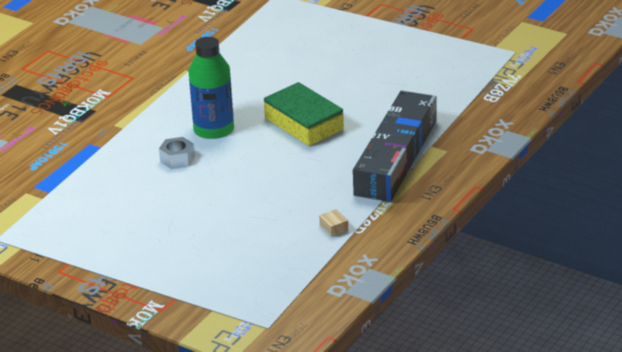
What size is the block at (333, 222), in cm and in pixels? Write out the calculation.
Physical size ≈ 3.0 cm
Opposite edges: (321, 227), (345, 218)
Apparent size = √((345 - 321)² + (227 - 218)²) = 26 px
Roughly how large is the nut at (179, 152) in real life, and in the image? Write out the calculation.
Physical size ≈ 4.4 cm
Opposite edges: (159, 155), (194, 150)
Apparent size = √((194 - 159)² + (155 - 150)²) = 35 px
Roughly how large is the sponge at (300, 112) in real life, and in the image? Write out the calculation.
Physical size ≈ 10.0 cm
Opposite edges: (271, 94), (335, 133)
Apparent size = √((335 - 271)² + (133 - 94)²) = 75 px
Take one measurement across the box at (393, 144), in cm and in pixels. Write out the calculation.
Physical size ≈ 6.0 cm
Opposite edges: (374, 134), (415, 157)
Apparent size = √((415 - 374)² + (157 - 134)²) = 47 px
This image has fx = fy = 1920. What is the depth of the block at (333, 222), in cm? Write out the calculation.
Depth = focal length × physical size / apparent size = 1920 × 3.0 / 26 = 221.5 cm
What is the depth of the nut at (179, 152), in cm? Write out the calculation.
Depth = focal length × physical size / apparent size = 1920 × 4.4 / 35 = 241.4 cm
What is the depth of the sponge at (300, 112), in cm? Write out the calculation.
Depth = focal length × physical size / apparent size = 1920 × 10.0 / 75 = 256.0 cm
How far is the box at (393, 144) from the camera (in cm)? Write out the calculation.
Depth = focal length × physical size / apparent size = 1920 × 6.0 / 47 = 245.1 cm
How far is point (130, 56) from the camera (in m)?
2.620
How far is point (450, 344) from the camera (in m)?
3.159
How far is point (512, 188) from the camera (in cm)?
329.9
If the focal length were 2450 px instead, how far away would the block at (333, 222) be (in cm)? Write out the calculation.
Depth = focal length × physical size / apparent size = 2450 × 3.0 / 26 = 282.7 cm
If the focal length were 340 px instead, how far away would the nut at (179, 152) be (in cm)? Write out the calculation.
Depth = focal length × physical size / apparent size = 340 × 4.4 / 35 = 42.7 cm
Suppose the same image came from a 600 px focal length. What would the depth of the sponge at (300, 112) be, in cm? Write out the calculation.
Depth = focal length × physical size / apparent size = 600 × 10.0 / 75 = 80.0 cm
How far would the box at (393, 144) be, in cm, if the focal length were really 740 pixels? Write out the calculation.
Depth = focal length × physical size / apparent size = 740 × 6.0 / 47 = 94.5 cm
